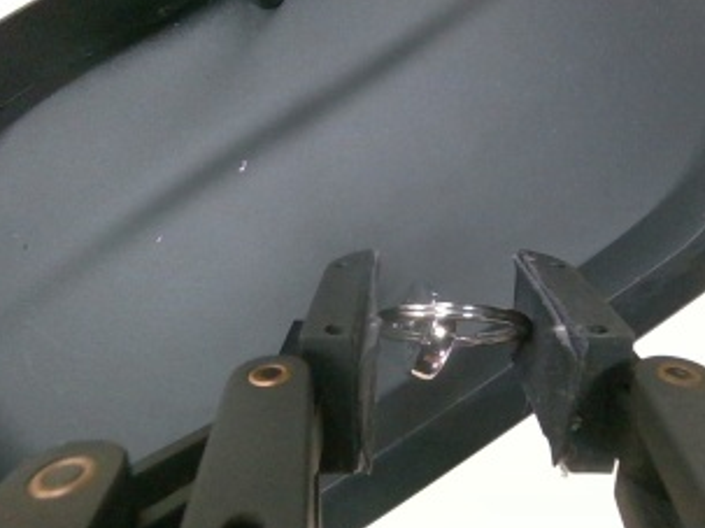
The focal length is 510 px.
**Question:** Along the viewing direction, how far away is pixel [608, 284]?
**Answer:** The depth is 16.5 cm.

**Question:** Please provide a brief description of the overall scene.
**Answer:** A dark two-jawed gripper is positioned over a grey surface with a raised, dark, rounded rim, which resembles a tray or bin. A shiny metallic ring with a small piece attached is held between the jaws. A bright white area is visible beyond the rim at the lower right.

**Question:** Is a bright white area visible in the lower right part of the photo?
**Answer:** Yes, it is.

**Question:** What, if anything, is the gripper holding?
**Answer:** A shiny, silver-coloured metal ring

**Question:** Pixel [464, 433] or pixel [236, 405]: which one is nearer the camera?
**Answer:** Pixel [236, 405], I think.

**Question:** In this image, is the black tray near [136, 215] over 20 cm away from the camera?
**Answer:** no

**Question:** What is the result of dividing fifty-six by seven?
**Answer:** Eight

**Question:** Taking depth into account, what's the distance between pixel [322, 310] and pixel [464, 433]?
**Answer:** I get 8.8 cm.

